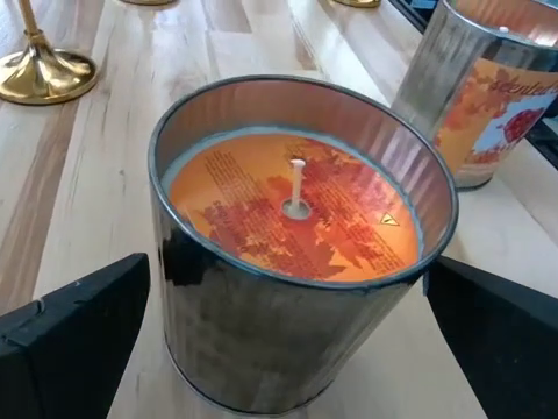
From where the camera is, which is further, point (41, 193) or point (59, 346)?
point (41, 193)

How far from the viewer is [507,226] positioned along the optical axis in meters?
0.228

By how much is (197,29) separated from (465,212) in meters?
0.271

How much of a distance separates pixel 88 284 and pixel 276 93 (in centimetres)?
7.7

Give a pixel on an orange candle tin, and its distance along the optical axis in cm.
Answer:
(298,233), 10.2 cm

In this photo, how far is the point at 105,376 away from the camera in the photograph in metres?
0.080

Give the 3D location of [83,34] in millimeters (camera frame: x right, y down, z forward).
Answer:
(-162, -145, 300)

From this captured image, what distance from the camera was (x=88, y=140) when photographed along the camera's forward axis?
216mm

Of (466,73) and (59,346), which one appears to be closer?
(59,346)

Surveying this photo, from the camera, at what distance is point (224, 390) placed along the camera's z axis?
0.394 ft

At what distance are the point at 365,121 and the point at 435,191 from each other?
0.032m

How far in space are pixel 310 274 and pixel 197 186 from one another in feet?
0.128

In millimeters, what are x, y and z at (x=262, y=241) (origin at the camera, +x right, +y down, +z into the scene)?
(-5, 8, 98)

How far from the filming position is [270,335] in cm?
8.6

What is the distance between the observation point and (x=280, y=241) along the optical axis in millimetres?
99

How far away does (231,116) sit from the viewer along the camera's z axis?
116 millimetres

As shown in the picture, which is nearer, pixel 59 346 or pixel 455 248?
pixel 59 346

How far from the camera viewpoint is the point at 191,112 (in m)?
0.104
